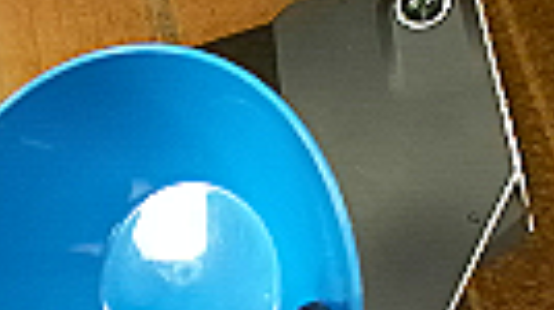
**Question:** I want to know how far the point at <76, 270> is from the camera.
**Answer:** 18 cm

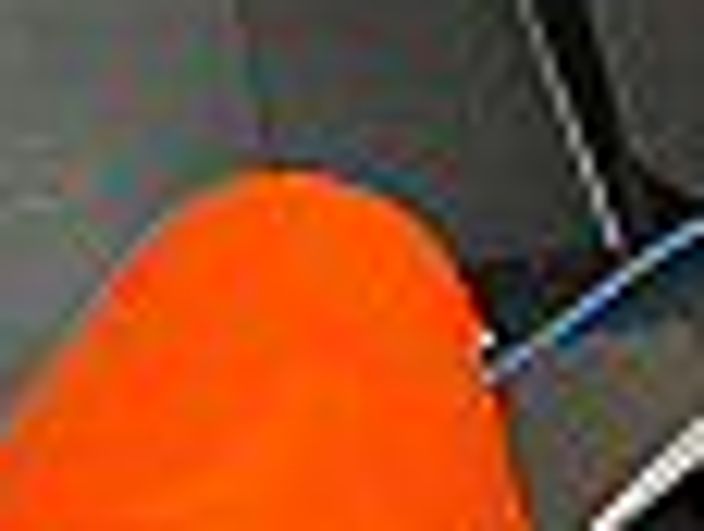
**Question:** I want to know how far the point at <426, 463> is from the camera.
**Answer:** 11 cm

